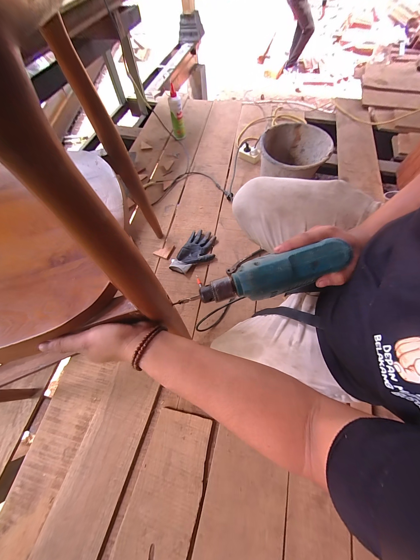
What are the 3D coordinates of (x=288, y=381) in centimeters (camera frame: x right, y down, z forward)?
(9.9, 12.9, 25.1)

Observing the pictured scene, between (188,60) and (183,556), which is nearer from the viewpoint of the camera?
(183,556)

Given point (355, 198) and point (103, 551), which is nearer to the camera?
point (355, 198)

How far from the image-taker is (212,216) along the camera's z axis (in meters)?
0.880

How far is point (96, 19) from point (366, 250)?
1.332m

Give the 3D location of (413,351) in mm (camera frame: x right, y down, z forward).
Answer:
(158, 56, 153)

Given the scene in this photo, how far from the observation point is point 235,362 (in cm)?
25.6

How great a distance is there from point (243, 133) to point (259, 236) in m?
0.958

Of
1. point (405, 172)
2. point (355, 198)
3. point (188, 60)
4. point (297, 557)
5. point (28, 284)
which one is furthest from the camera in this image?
point (188, 60)

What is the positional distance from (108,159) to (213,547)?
0.890m

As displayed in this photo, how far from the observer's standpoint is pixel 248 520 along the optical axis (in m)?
0.458

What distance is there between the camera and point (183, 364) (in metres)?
0.240

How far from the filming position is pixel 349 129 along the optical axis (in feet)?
3.428

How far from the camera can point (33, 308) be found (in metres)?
0.248

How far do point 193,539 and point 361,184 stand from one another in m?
1.325

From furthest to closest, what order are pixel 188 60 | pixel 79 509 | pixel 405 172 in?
1. pixel 188 60
2. pixel 405 172
3. pixel 79 509

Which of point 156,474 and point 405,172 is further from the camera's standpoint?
point 405,172

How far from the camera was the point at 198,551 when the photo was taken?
0.439 m

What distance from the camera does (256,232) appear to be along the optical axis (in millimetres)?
455

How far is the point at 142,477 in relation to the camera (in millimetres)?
497

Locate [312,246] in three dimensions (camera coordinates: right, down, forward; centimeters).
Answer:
(14.2, -4.6, 27.3)

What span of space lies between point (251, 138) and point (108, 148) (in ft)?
3.080

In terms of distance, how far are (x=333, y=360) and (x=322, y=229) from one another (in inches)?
10.73
